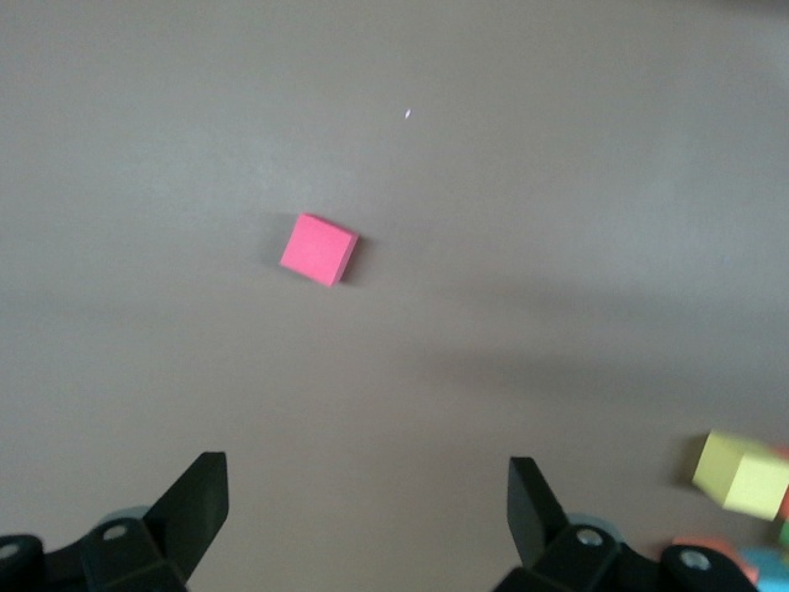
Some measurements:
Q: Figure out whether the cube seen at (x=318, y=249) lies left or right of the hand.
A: left
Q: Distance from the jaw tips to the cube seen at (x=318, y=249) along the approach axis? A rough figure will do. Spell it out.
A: three hundred forty-six millimetres
